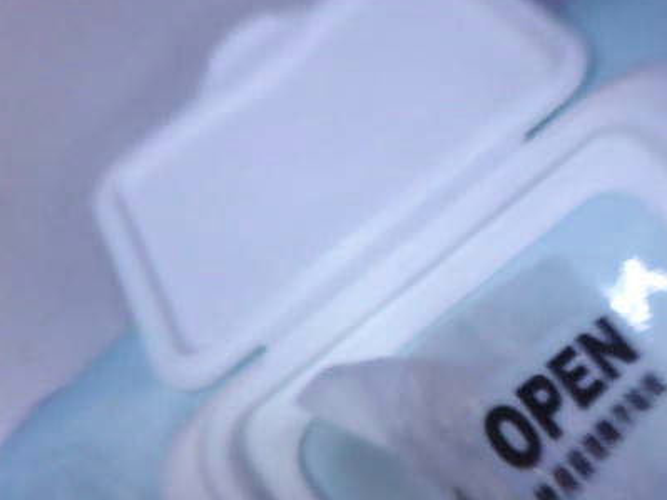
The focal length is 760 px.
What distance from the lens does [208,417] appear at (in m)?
0.141

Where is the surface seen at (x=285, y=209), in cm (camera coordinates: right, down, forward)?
(-1.0, -0.8, 15.6)

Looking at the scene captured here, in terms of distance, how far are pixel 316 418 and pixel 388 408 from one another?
0.51 inches

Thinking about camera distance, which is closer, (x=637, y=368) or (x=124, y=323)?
(x=637, y=368)

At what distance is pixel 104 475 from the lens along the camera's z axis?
0.504 ft

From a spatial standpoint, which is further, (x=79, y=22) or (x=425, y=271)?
(x=79, y=22)

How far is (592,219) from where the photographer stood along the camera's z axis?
0.131m

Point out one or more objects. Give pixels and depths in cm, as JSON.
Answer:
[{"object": "wet wipe", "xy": [403, 408], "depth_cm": 13.3}]

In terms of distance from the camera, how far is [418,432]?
0.434 ft

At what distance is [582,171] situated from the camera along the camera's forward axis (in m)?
0.132

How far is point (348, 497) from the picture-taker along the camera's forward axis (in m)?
0.133

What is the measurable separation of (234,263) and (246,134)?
31mm

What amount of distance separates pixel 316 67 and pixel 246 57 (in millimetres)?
21

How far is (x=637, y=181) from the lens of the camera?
0.129m

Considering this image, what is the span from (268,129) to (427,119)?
1.49 inches

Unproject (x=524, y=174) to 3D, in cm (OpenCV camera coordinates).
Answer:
(3.4, -1.4, 13.5)

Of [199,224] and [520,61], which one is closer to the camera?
[520,61]

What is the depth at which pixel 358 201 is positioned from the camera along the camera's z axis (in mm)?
148
